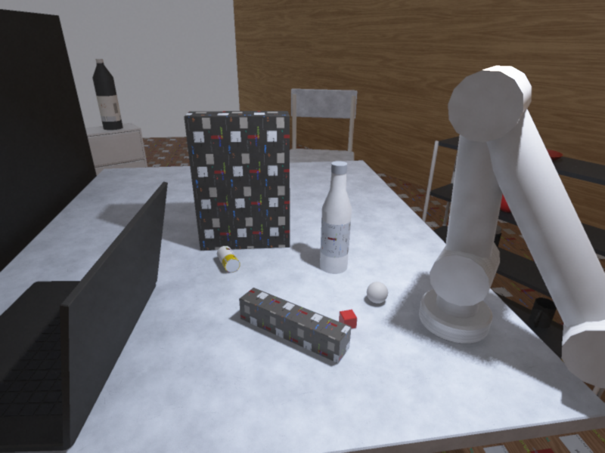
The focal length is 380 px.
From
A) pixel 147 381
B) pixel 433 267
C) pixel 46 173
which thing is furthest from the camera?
pixel 46 173

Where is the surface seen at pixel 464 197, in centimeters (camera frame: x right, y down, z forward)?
(23.4, -4.2, 55.6)

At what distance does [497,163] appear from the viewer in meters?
0.510

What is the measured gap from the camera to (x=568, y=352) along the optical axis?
504 millimetres

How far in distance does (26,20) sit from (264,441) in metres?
1.189

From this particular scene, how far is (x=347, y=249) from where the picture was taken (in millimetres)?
798

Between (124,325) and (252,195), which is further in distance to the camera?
(252,195)

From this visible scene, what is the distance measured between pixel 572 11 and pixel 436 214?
1.409 metres

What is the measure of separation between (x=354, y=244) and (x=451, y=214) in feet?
1.168

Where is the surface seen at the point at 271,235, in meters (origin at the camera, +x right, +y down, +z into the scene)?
(-0.071, 0.020, 0.888)

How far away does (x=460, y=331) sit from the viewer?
2.016ft

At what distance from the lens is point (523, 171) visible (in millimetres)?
492

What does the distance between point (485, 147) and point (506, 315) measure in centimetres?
34.4

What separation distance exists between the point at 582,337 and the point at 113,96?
1949mm

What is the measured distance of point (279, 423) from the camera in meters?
0.496

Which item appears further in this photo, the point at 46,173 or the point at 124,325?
the point at 46,173

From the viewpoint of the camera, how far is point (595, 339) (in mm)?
480

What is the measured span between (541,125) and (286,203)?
2.336 metres

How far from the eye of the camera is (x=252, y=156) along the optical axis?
31.56 inches

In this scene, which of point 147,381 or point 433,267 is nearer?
point 147,381

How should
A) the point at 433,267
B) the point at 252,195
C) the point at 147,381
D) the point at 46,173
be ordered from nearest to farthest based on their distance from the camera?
the point at 147,381, the point at 433,267, the point at 252,195, the point at 46,173

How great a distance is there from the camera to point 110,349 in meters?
0.540

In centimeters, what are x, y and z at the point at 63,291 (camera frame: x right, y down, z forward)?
(-44.9, 12.3, 72.2)
